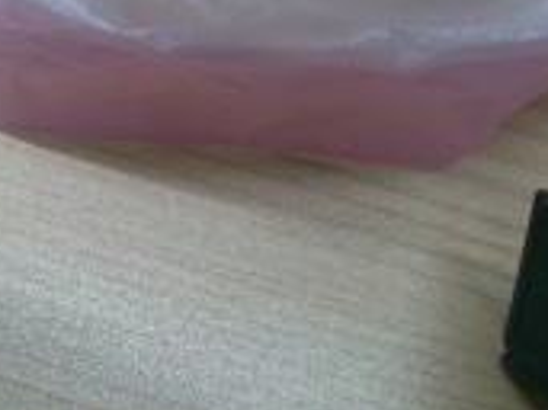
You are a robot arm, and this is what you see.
point [302, 20]-point [507, 171] closer to camera: point [302, 20]
point [155, 408] depth from viewpoint: 0.097 metres
point [270, 110] z-depth: 0.107 metres
point [43, 270] distance to camera: 0.101 metres
depth reading for point [65, 206]: 0.105 metres
point [350, 139] camera depth: 0.114 metres
